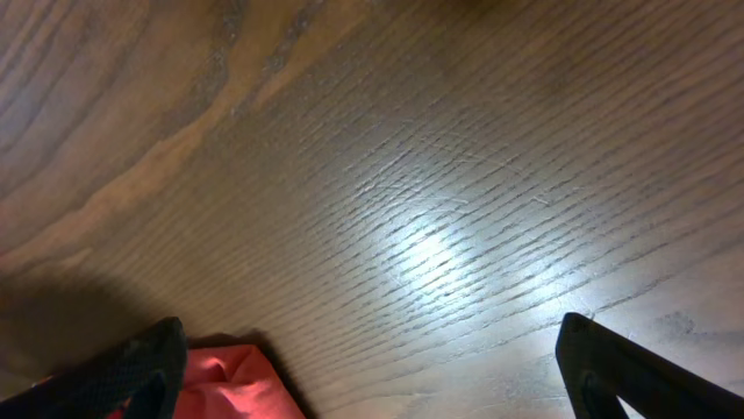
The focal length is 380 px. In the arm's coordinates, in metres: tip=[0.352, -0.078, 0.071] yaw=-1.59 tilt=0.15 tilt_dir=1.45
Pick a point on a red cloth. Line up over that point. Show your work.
Red cloth: pixel (234, 388)
Where the gripper would land: (397, 213)
Offset right in the picture ~ -0.091 m
Offset up in the picture ~ -0.113 m
Picture right, in the arm's axes = (cos(yaw), sin(yaw)) = (cos(-1.59), sin(-1.59)) = (-0.019, -1.000)
Picture up, in the arm's axes = (-sin(yaw), cos(yaw)) = (1.000, -0.019)
Move = offset right * picture right + offset up * picture up = -0.091 * (-0.019, -1.000) + (-0.113) * (1.000, -0.019) = (-0.111, 0.093) m
Goal = tip + move = (0.352, -0.078) + (-0.111, 0.093) = (0.241, 0.015) m
Length of the move = sqrt((-0.111)**2 + 0.093**2) = 0.145 m
Lined up before the move (within 0.02 m)? 0.145 >= 0.02, so no
